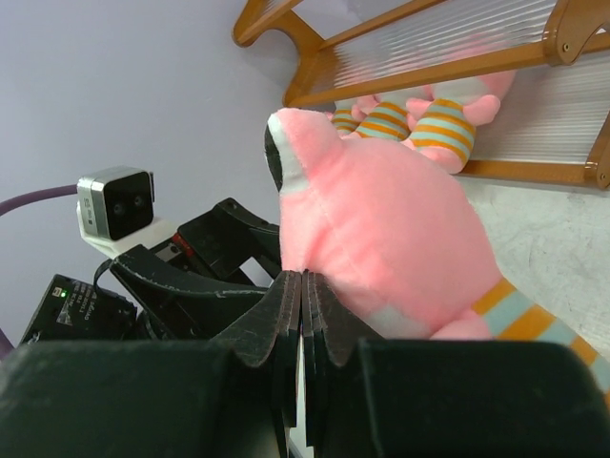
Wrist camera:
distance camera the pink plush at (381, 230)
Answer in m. Around 0.139 m
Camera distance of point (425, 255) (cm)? Around 14.2 cm
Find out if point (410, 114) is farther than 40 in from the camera No
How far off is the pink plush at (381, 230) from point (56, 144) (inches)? Around 24.0 in
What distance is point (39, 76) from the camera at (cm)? Around 54.3 cm
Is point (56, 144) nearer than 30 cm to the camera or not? No
